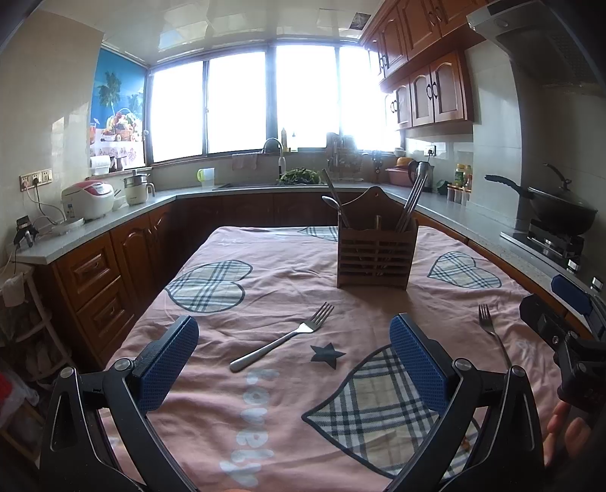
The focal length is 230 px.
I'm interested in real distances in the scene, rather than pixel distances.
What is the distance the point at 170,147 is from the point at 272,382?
2496 mm

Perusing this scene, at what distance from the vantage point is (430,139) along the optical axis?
5.011 feet

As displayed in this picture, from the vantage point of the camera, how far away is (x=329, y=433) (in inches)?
6.64

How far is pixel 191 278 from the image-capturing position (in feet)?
1.503

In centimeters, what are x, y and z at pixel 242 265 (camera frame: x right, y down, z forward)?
(-11.1, 3.8, 52.3)

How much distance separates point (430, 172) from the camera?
4.609ft

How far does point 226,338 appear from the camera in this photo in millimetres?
297

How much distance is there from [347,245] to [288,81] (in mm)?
2166

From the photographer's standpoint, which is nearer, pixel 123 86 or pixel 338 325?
pixel 338 325

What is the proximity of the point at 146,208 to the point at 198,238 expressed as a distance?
507mm

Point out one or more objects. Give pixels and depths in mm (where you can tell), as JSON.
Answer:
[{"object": "pink cloth", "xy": [265, 288], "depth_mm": 423}, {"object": "steel fork", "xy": [257, 357], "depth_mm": 269}, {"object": "stove", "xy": [536, 246]}, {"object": "wooden utensil holder", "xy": [373, 256], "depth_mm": 399}, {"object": "sink", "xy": [252, 185]}, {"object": "rice cooker", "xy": [89, 199]}]

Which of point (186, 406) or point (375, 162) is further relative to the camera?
point (375, 162)

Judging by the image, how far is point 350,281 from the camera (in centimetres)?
42.6

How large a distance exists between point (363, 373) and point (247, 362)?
0.465 feet

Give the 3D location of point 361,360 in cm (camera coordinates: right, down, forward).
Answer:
(8.7, 14.0, 25.8)

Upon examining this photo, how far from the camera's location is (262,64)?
5.799ft

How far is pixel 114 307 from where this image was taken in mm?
853

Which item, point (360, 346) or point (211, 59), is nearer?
point (360, 346)
